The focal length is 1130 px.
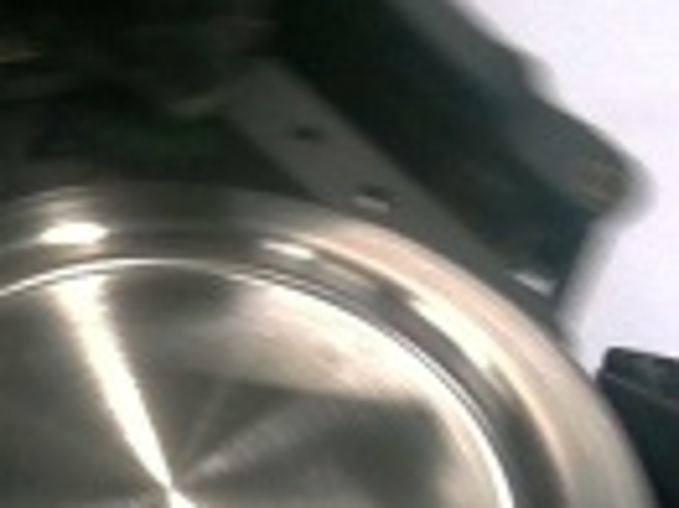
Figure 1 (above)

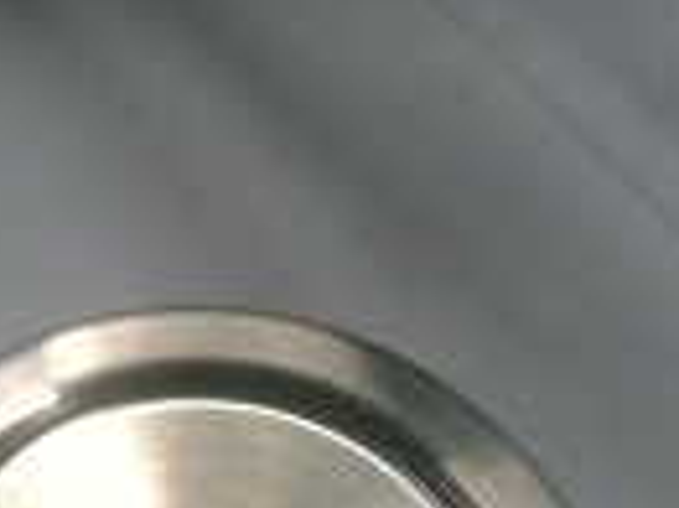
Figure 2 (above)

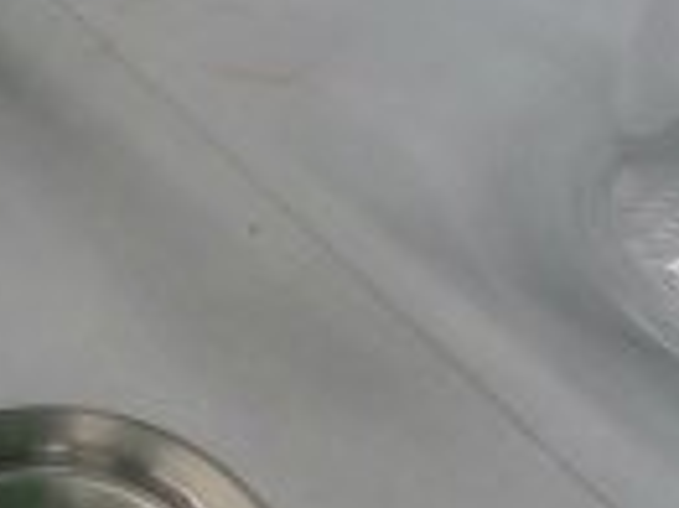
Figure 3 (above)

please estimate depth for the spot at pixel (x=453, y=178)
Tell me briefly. Around 0.229 m.
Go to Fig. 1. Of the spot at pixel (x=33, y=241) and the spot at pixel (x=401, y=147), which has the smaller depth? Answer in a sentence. Pretty sure it's the spot at pixel (x=33, y=241).
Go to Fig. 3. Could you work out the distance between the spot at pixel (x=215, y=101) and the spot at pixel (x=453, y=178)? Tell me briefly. ~0.051 m
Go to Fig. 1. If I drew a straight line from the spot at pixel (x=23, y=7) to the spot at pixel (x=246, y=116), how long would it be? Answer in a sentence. I get 0.028 m.
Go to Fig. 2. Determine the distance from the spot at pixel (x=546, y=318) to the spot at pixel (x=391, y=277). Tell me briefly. Looks like 0.019 m.
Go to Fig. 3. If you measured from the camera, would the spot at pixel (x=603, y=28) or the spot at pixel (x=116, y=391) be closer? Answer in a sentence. Pretty sure it's the spot at pixel (x=116, y=391).
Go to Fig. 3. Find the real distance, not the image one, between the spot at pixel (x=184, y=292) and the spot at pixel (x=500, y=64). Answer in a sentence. That's roughly 0.092 m.
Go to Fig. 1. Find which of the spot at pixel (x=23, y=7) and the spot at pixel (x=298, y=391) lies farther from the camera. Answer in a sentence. It's the spot at pixel (x=23, y=7).
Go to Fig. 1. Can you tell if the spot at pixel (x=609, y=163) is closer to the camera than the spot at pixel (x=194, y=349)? no
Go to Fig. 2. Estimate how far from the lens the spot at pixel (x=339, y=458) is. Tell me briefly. 0.111 m, roughly.
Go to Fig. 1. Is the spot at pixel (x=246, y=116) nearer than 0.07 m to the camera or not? no
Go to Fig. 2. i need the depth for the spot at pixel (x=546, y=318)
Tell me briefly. Close to 0.148 m.
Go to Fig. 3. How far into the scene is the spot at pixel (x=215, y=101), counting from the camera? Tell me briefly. 0.239 m, roughly.
